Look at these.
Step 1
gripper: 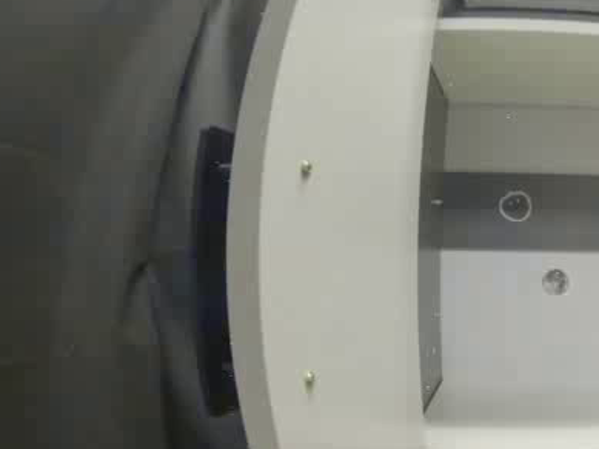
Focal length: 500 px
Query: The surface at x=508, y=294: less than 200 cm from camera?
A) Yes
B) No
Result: A
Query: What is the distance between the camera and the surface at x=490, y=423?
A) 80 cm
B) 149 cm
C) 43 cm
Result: C
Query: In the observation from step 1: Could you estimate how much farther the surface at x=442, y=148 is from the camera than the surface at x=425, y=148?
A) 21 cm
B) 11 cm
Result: B
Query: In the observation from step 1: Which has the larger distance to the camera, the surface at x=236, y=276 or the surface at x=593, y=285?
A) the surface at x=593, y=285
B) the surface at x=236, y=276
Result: A
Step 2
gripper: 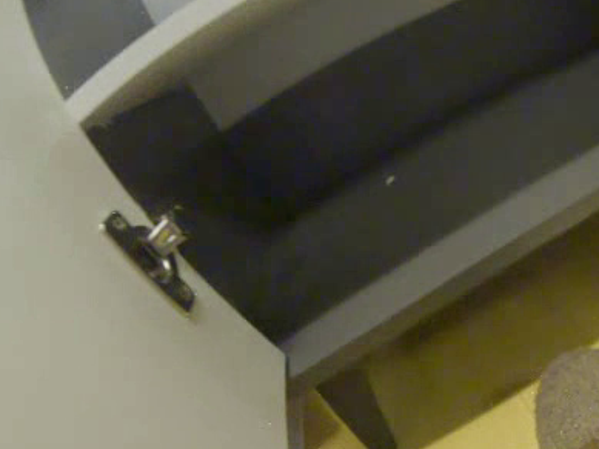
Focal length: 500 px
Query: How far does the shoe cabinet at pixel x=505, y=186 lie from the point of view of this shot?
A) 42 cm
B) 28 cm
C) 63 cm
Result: B
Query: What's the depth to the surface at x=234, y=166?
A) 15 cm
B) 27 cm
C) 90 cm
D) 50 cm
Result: D
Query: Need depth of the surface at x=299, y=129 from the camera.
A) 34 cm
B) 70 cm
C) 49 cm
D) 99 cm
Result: C
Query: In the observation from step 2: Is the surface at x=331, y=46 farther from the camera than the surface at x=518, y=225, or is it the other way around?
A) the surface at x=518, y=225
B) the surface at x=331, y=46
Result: B
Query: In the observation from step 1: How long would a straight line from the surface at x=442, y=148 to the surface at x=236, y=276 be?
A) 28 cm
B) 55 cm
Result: B
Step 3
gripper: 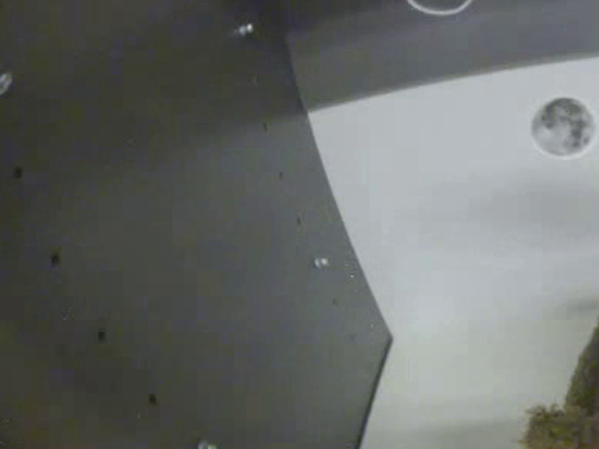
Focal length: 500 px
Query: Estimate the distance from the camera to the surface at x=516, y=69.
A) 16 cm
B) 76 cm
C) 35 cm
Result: C
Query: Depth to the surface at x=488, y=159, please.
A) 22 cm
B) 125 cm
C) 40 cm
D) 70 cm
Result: C
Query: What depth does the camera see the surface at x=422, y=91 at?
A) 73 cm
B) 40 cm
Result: B
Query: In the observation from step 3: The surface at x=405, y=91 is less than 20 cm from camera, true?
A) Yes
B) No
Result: B
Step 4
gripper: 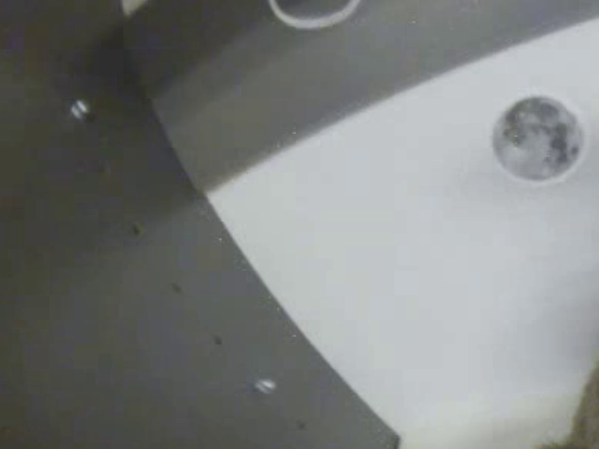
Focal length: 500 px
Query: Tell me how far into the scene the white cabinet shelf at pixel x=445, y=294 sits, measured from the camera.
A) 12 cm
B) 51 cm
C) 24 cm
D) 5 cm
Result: C
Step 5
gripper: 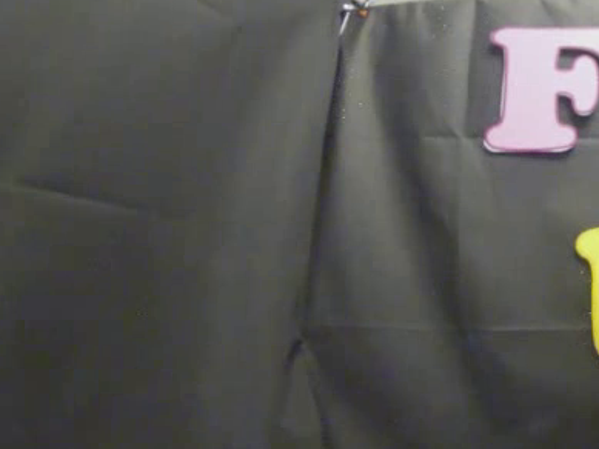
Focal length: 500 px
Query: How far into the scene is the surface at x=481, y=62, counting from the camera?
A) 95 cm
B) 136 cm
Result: A
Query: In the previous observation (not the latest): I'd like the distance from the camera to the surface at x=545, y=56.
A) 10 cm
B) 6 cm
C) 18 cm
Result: C
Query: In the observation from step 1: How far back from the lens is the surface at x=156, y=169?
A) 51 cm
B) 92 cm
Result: B
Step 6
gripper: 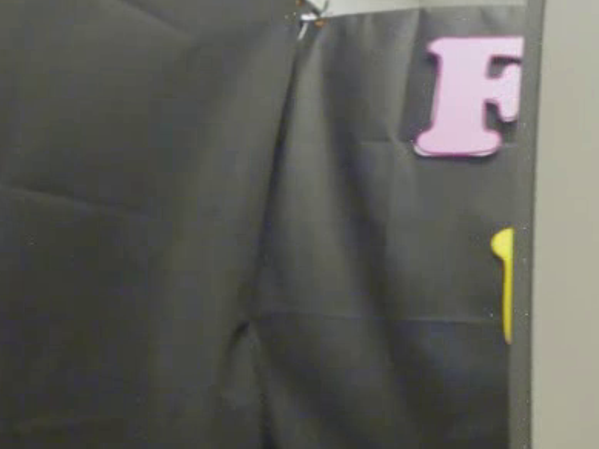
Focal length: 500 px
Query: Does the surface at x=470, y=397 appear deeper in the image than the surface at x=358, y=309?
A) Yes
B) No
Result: B
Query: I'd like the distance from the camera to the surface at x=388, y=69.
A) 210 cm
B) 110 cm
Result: B
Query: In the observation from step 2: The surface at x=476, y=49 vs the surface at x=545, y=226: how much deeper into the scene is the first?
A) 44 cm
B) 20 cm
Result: B
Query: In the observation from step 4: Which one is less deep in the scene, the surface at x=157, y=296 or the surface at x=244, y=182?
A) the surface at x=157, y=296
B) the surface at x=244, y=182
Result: A
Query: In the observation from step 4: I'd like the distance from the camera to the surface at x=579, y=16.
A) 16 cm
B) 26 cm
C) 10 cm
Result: A
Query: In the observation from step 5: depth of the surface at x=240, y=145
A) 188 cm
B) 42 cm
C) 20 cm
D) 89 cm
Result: D
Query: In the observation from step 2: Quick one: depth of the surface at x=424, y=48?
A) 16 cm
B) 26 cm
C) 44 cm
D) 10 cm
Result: C
